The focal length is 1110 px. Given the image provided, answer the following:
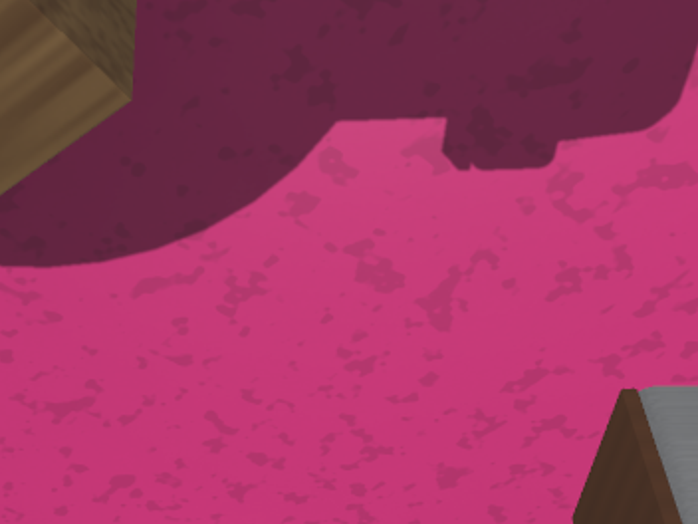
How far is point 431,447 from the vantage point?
176 mm

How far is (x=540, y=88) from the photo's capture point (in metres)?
0.132

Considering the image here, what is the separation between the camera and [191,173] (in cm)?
13.4

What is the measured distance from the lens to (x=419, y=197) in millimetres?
141

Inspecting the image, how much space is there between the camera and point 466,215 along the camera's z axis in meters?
0.143

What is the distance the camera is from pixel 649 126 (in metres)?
0.137

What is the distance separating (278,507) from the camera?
183mm

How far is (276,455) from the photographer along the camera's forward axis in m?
0.173
